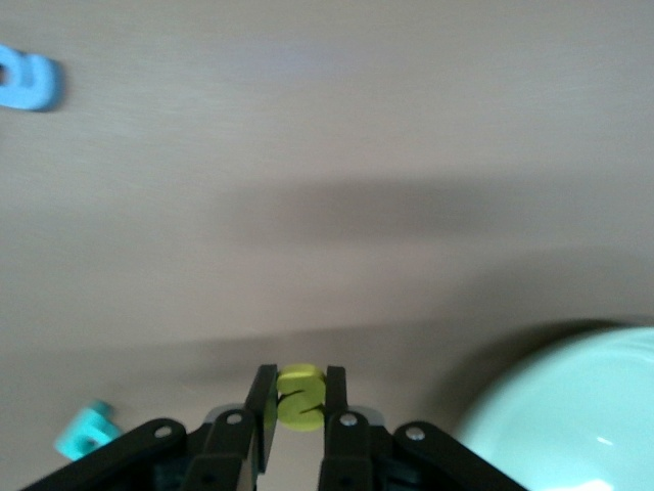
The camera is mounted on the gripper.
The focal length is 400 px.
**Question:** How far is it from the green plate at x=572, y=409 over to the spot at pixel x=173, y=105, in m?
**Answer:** I get 0.258 m.

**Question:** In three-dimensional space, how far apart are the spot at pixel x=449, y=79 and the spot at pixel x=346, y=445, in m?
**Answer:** Roughly 0.160 m in a straight line.

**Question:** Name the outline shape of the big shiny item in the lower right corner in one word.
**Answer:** Round

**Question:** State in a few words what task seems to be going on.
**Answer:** Picking up or moving a small object

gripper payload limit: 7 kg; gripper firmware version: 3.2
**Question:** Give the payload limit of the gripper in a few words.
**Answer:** 7 kg

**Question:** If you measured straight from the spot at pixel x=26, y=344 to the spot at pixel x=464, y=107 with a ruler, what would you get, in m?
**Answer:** Best guess: 0.246 m.

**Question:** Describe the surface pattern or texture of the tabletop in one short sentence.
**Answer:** It is a plain greyish-beige surface with soft, blurry shadows across it.

